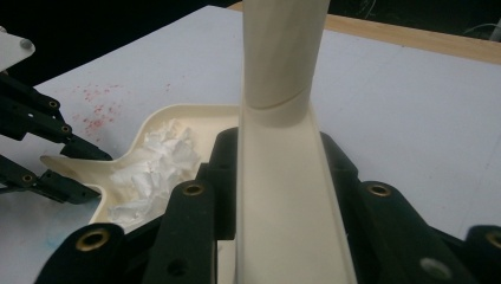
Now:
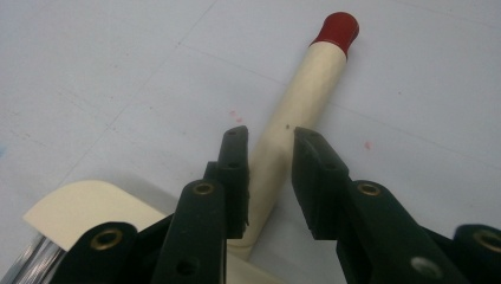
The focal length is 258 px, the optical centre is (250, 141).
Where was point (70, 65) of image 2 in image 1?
[381, 168]
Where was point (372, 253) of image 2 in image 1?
on the gripper
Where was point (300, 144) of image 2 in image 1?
on the gripper
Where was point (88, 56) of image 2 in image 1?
[394, 162]
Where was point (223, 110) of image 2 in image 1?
out of view
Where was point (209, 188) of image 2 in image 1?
on the gripper
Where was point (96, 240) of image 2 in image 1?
on the gripper
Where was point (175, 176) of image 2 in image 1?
out of view
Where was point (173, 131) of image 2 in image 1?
out of view
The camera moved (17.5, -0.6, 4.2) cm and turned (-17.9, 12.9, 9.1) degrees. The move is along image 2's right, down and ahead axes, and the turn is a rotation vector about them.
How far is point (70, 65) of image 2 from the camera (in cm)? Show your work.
In image 1: (381, 168)
Lens distortion: small
Corrected for the turn = (381, 168) rotated by (17.9, -12.9, -9.1) degrees = (313, 72)
Shift in x = 313 − 70 = 243 px
Pixels from centre = 313 − 250 = 63 px
Depth = (focal length × move right − pixels from centre × move ahead) / shift = (258 × 17.5 − 63 × 4.2) / 243 = (4515 − 264.6) / 243 = 4250.4 / 243 = 17.5 cm
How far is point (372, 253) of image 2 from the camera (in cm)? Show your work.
In image 1: it moves with the camera, so can't triangulate
Depth ≈ 5.4 cm
